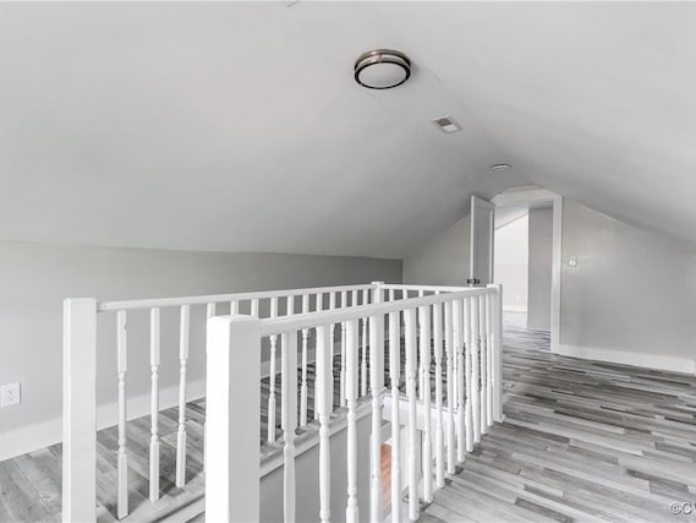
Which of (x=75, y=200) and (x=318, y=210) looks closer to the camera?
(x=75, y=200)

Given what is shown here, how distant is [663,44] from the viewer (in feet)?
2.91

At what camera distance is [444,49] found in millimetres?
1582

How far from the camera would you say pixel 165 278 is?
2841 mm

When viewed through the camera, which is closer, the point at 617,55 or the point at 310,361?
the point at 617,55

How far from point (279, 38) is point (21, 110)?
1.17 m

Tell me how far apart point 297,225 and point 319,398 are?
2470 mm

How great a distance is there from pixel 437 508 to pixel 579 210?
401cm

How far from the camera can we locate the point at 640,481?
1784 mm

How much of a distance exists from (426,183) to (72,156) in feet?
9.63

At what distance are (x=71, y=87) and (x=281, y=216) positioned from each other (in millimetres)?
1698

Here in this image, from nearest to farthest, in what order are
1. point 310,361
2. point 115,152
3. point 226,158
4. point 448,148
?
point 115,152 → point 226,158 → point 448,148 → point 310,361

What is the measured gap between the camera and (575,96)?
4.58 ft

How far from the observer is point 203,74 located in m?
1.74

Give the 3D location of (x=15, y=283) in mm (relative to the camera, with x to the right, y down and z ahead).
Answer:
(-2006, 133, 2193)

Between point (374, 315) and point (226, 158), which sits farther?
point (226, 158)

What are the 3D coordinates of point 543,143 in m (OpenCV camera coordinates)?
(1.28, -0.77, 2.31)

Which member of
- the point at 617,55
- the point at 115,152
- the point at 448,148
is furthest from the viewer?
the point at 448,148

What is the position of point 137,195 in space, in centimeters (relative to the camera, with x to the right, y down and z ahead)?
(-130, -41, 223)

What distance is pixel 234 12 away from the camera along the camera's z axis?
1.53 m

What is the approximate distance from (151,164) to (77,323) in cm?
102

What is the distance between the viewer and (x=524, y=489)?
1.72m

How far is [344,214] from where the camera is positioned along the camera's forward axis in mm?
3540
